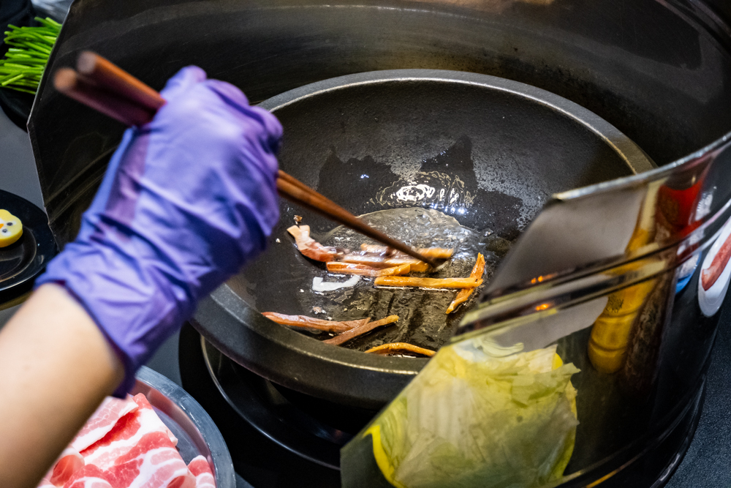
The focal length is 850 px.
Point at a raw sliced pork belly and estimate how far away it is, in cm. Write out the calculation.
Location: (126, 435)
Endpoints: (86, 463), (156, 415)
Span in the image = √((156 - 86)² + (463 - 415)²) = 85 px
Actual span ≈ 5.8 cm
Depth = focal length × actual span / span in the image = 850 × 5.8 / 85 = 58.0 cm
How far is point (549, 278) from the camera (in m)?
0.404
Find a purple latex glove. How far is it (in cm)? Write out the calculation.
Location: (174, 216)
Endpoints: (117, 393), (242, 93)
Span in the image = √((242 - 117)² + (393 - 93)²) = 325 px
Actual span ≈ 17.0 cm
Depth = focal length × actual span / span in the image = 850 × 17.0 / 325 = 44.5 cm
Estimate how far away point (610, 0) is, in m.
0.741
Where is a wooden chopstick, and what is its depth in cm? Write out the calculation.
Location: (144, 107)
Endpoints: (62, 69), (436, 265)
Span in the image = √((436 - 62)² + (265 - 69)²) = 422 px
Actual span ≈ 21.4 cm
Depth = focal length × actual span / span in the image = 850 × 21.4 / 422 = 43.1 cm
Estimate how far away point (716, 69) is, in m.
0.670
